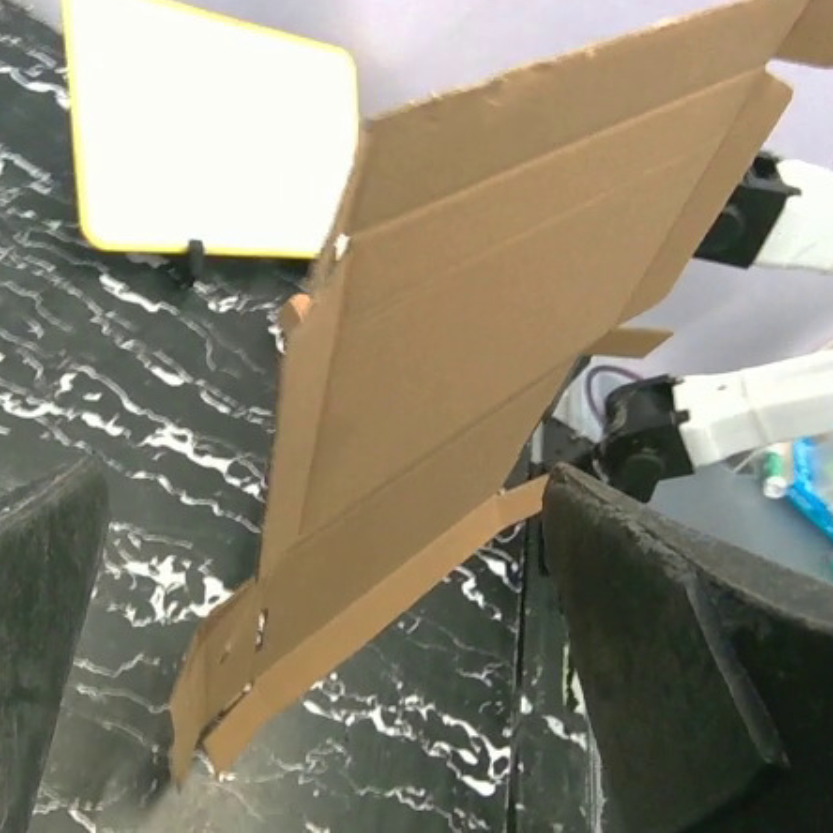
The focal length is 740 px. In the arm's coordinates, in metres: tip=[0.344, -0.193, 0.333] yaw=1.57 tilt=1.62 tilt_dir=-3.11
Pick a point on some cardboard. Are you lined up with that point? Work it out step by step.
Cardboard: at (524, 209)
Where the gripper would land if lowered vertically: (8, 819)
Gap right in the image ≈ 0.041 m
Gap up in the image ≈ 0.082 m
Image right, in the arm's axes = (cos(yaw), sin(yaw)) = (cos(1.57), sin(1.57)) = (0.001, 1.000)
Image up, in the arm's axes = (-sin(yaw), cos(yaw)) = (-1.000, 0.001)
Move = gap right · image right + gap up · image up = 0.041 · (0.001, 1.000) + 0.082 · (-1.000, 0.001) = (-0.082, 0.041) m
Goal = tip + move = (0.344, -0.193) + (-0.082, 0.041) = (0.262, -0.152) m
Length of the move = √((-0.082)² + 0.041²) = 0.092 m
Lined up (within 0.02 m)? 0.092 ≥ 0.02, so no
